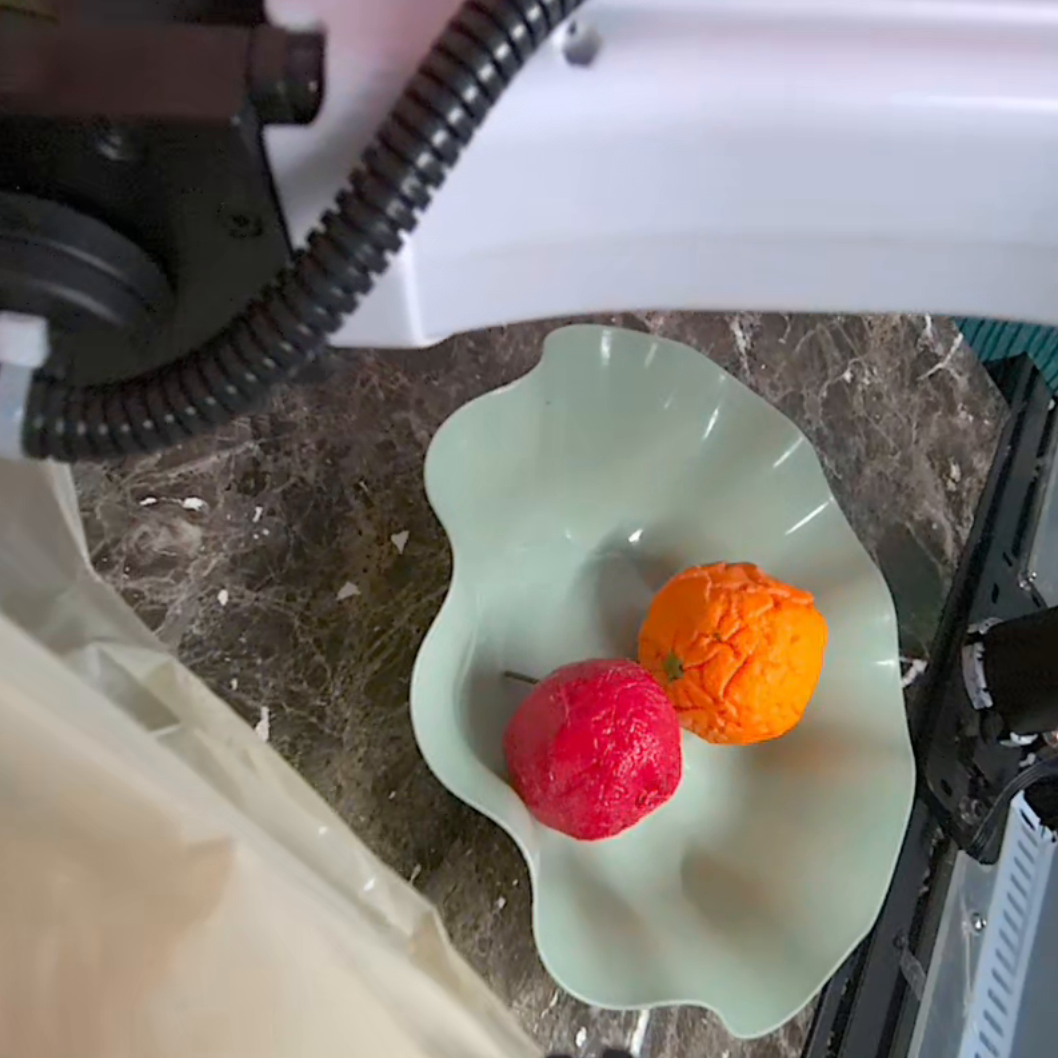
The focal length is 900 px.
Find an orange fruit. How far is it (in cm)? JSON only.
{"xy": [734, 634], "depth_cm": 32.0}
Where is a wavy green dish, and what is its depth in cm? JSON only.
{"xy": [618, 472], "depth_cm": 35.4}
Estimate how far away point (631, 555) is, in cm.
37.2
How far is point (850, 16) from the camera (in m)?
0.11
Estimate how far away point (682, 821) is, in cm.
35.2
